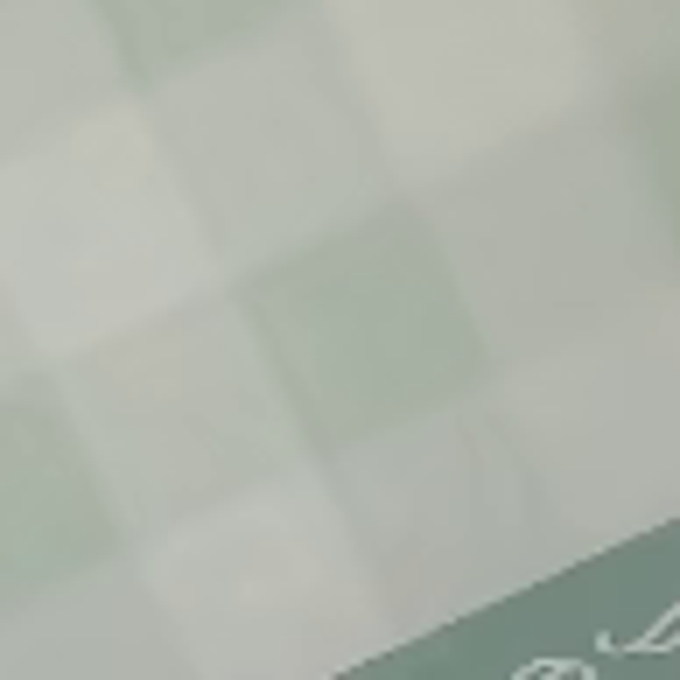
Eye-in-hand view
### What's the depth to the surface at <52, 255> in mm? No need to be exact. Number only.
321

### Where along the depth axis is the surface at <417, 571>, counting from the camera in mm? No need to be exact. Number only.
323

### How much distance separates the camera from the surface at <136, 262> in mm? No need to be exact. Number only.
321

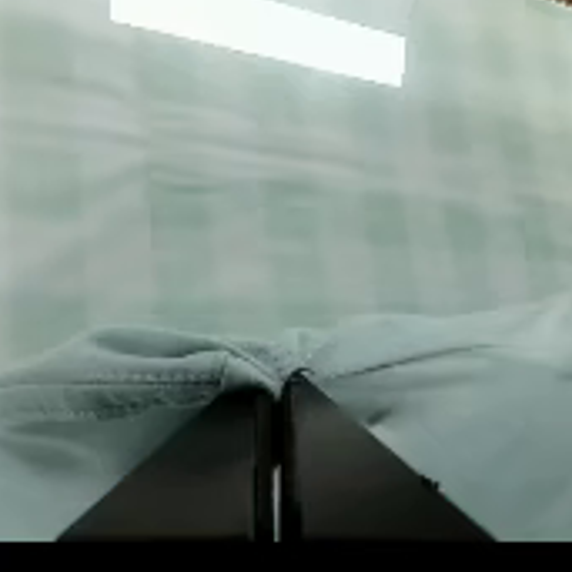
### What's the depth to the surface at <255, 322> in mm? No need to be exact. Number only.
463

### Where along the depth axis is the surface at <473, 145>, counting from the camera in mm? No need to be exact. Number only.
617

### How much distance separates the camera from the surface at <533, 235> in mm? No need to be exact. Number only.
626

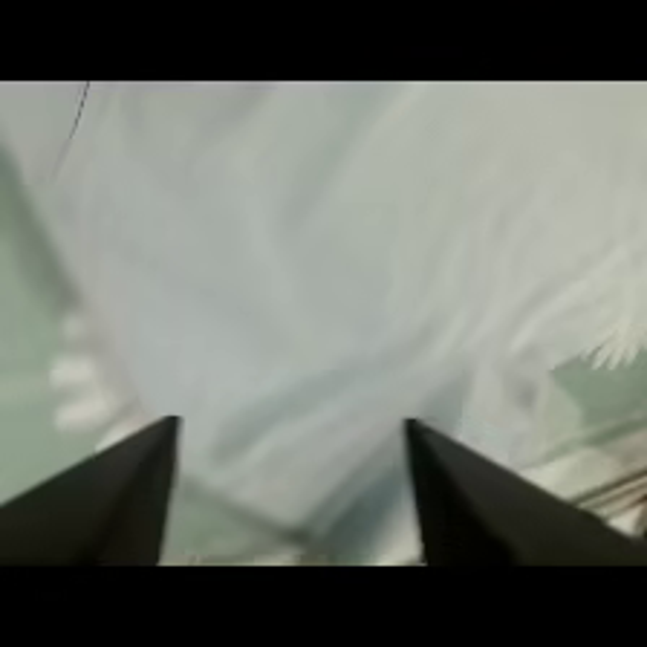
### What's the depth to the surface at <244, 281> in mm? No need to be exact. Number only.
269

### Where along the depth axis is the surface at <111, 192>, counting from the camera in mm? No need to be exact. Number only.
227

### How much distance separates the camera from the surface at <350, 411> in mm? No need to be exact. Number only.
335

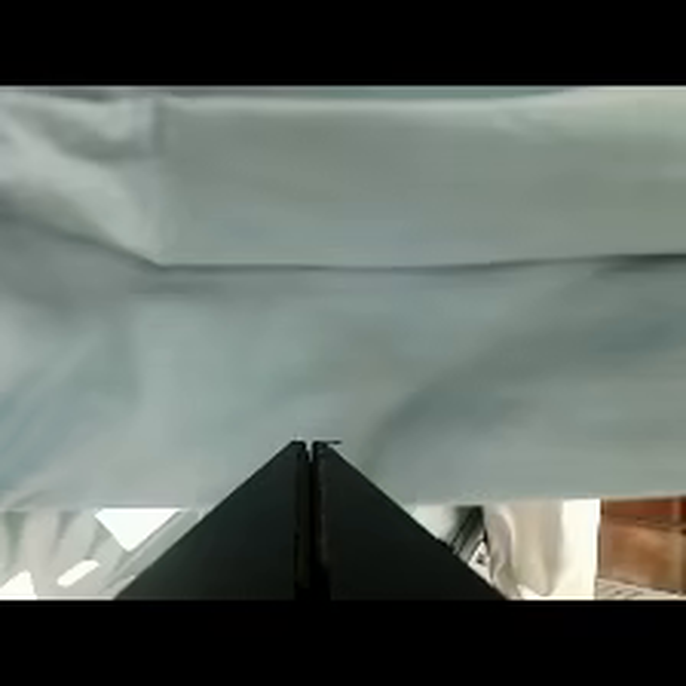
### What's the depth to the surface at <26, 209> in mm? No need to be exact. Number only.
248

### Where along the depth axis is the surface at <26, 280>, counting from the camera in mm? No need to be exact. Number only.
251

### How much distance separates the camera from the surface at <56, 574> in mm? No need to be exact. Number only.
256

